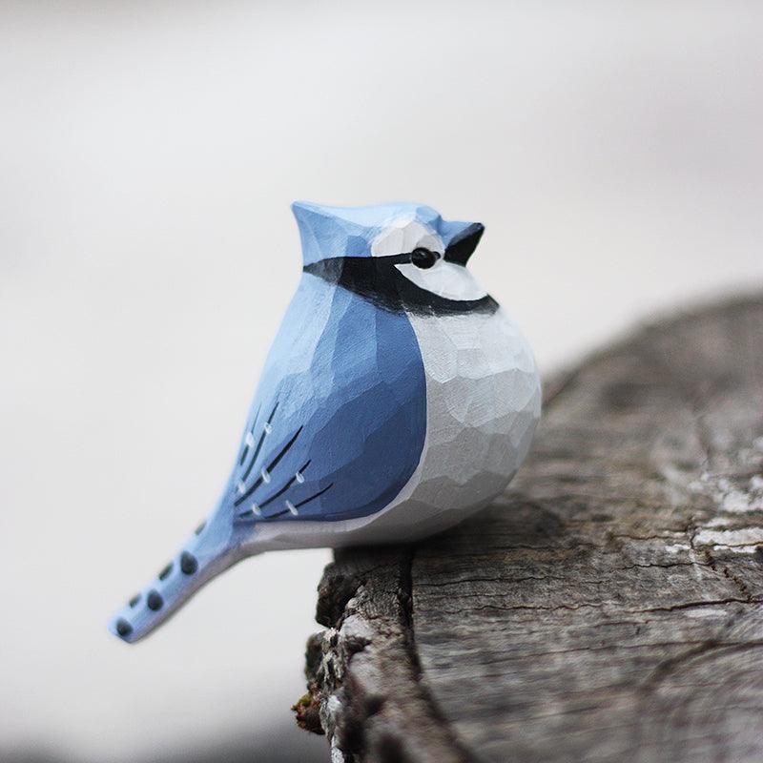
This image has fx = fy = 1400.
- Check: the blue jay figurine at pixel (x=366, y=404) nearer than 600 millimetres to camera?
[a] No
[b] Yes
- b
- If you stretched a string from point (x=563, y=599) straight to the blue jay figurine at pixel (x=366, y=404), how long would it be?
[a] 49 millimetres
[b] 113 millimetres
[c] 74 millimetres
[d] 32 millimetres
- a
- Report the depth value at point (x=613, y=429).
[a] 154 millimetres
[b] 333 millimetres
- b
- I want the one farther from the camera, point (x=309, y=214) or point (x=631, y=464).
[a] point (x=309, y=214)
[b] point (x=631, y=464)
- b
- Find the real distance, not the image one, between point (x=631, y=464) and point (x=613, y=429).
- 23 millimetres
